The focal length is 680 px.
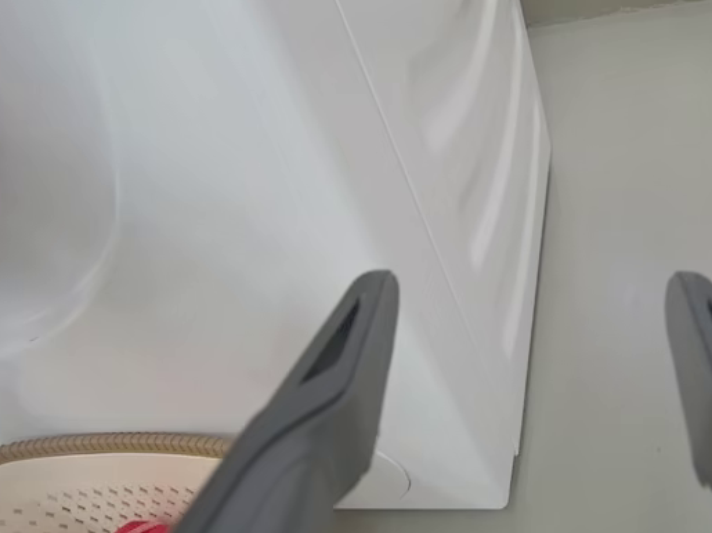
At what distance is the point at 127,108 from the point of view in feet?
0.78

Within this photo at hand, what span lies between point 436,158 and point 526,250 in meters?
0.20

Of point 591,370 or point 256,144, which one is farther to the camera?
point 591,370

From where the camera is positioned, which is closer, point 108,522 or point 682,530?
point 682,530

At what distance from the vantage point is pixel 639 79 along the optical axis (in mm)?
674

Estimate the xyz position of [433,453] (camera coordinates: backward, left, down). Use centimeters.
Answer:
(-36.1, -4.0, 9.7)

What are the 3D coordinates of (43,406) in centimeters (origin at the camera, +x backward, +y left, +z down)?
(-40.6, 16.0, 7.3)

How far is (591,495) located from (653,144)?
34.7cm

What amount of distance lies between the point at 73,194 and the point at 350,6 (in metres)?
0.13

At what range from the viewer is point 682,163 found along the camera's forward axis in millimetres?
563

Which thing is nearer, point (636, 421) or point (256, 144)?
point (256, 144)

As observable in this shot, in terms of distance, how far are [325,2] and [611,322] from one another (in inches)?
13.46

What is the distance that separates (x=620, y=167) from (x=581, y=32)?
0.908ft

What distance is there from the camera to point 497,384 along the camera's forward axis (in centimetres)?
39.4

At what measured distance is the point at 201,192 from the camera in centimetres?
25.7

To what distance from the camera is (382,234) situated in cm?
26.2

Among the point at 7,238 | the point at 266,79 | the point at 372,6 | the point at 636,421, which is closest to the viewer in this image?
the point at 266,79

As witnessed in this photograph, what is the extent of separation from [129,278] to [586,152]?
457 millimetres

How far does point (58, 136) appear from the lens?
267mm

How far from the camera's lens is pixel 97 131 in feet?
0.83

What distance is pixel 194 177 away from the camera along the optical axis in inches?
9.95

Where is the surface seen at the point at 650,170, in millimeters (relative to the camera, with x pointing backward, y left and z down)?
(-573, -260, -86)

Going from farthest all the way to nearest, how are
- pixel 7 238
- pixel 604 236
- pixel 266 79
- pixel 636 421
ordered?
pixel 604 236 → pixel 636 421 → pixel 7 238 → pixel 266 79
